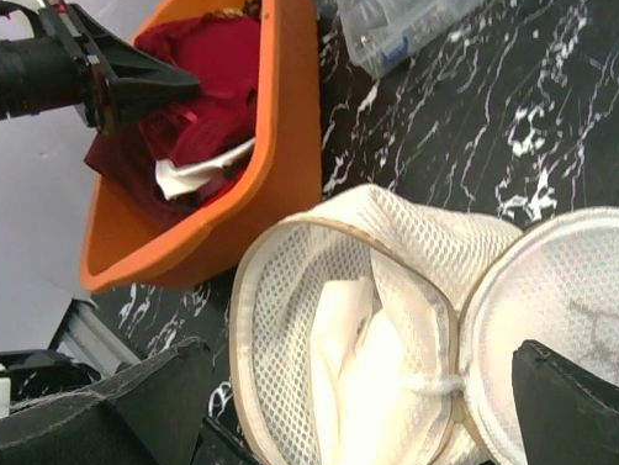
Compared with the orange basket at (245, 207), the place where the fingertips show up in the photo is lower.
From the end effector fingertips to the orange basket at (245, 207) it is 0.314 m.
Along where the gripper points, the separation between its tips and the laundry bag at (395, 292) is 0.095 m.
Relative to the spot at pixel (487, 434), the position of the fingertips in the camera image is higher.
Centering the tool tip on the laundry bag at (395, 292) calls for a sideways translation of 0.013 m to the right.
